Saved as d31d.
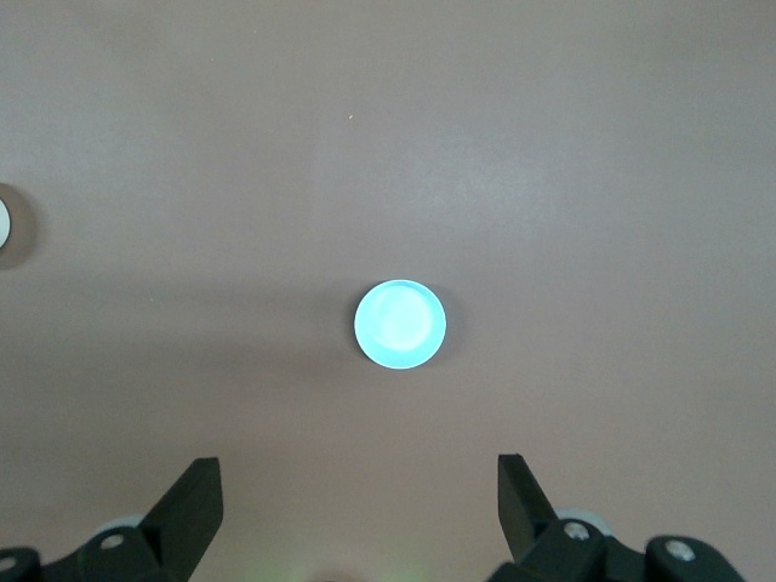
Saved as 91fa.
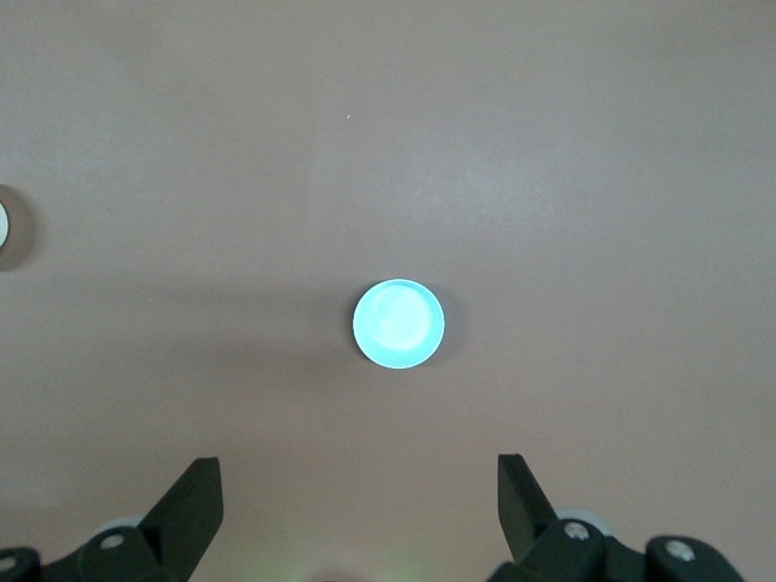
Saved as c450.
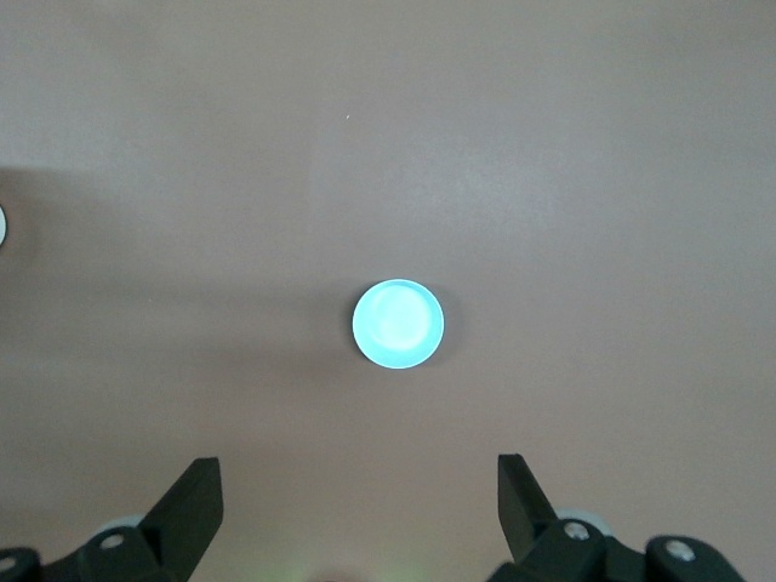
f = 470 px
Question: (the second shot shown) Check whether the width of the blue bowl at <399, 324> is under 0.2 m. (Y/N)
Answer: Y

